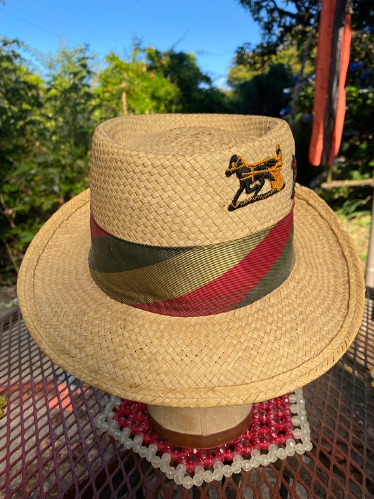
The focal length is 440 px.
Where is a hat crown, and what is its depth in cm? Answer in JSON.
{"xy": [186, 177], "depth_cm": 33.4}
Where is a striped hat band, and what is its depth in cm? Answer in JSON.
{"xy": [193, 272], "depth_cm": 34.8}
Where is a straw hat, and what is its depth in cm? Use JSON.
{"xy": [193, 266], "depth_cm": 34.7}
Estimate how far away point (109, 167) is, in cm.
36.4
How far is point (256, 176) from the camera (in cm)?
34.6
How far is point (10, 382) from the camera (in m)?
0.581
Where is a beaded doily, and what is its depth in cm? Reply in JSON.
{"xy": [221, 461], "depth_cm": 44.7}
